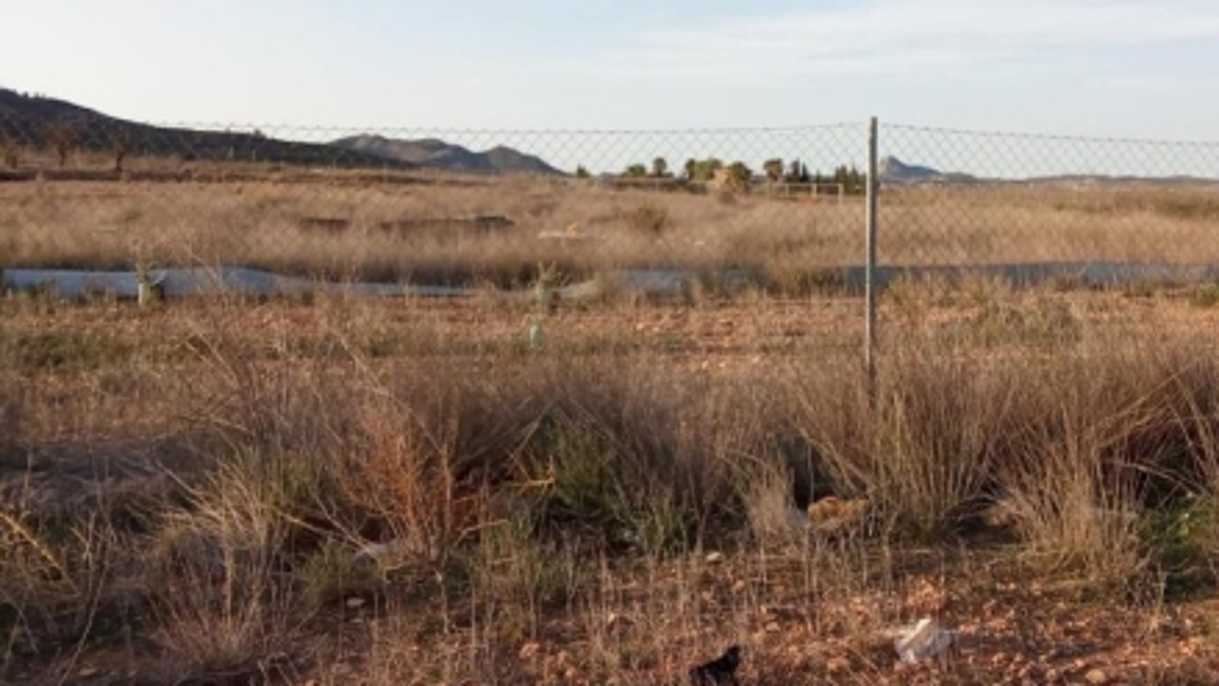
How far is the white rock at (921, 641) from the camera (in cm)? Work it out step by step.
Endpoints: (899, 661), (950, 629)
Real size: about 22.6 cm
Apparent size = sqrt((950 - 899)^2 + (661 - 629)^2) = 60 px
Focal length: about 1290 px
Depth = focal length * real size / apparent size = 1290 * 22.6 / 60 = 485.9 cm
